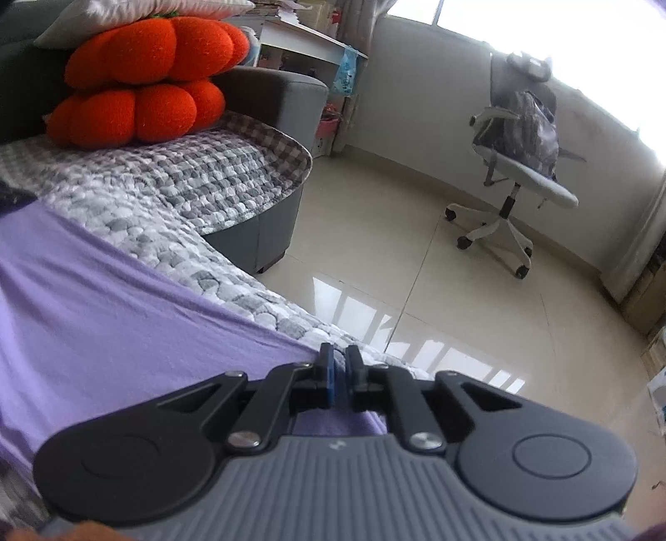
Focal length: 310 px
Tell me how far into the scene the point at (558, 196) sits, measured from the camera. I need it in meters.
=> 1.058 m
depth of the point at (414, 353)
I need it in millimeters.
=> 777 mm
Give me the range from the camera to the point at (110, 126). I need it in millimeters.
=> 348 mm
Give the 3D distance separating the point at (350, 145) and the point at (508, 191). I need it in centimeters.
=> 112.1 cm
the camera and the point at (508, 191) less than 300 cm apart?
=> yes
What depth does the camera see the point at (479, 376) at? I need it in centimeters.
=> 75.6 cm
